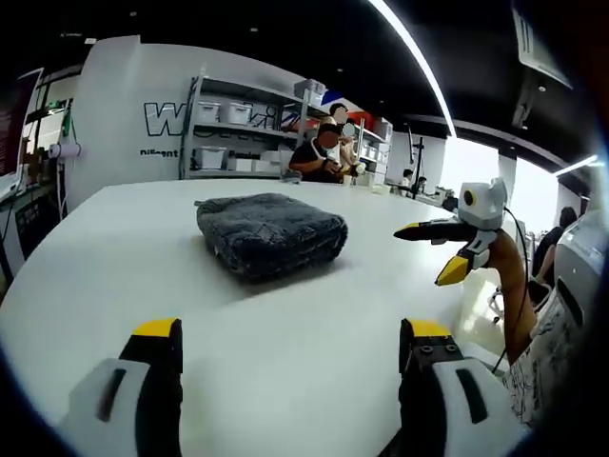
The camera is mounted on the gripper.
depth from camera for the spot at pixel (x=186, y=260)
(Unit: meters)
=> 0.237 meters.
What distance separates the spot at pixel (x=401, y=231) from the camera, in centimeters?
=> 31.8 centimeters.
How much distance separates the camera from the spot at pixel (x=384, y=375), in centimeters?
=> 11.5 centimeters or so.
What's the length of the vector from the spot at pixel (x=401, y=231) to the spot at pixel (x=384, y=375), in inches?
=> That's roughly 10.1 inches.
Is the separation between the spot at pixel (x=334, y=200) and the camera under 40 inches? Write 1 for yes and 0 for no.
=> 1
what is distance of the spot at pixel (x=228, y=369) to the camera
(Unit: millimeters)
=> Roughly 110 millimeters from the viewpoint.
